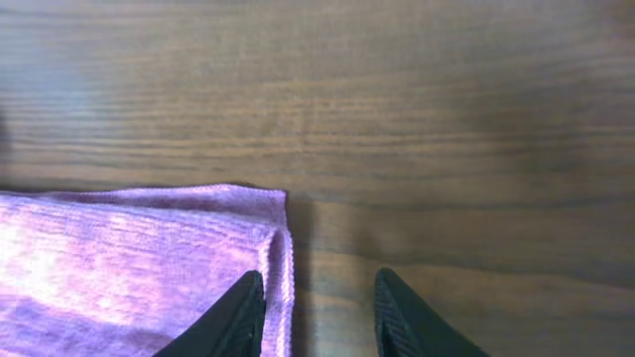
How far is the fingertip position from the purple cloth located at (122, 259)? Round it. 10 centimeters
